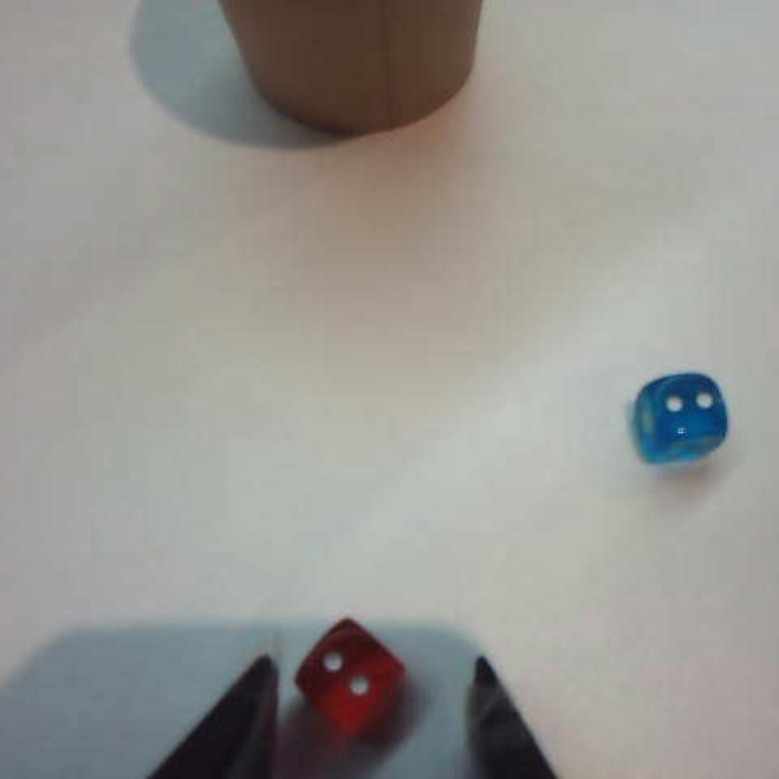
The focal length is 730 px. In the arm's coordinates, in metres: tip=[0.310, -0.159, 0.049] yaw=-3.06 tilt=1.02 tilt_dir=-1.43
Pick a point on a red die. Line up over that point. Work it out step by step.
Red die: pixel (351, 675)
Spot straight below the gripper: (376, 691)
Error right in the image ≈ -0.003 m
Error up in the image ≈ 0.002 m
Image right, in the arm's axes = (cos(yaw), sin(yaw)) = (cos(-3.06), sin(-3.06)) = (-0.997, -0.082)
Image up, in the arm's axes = (-sin(yaw), cos(yaw)) = (0.082, -0.997)
Move = error right · image right + error up · image up = -0.003 · (-0.997, -0.082) + 0.002 · (0.082, -0.997) = (0.003, -0.002) m
Target = tip + move = (0.310, -0.159) + (0.003, -0.002) = (0.313, -0.161) m
Distance to move = √(0.003² + (-0.002)²) = 0.004 m
Lined up to begin with (within 0.02 m)? 0.004 < 0.02, so yes
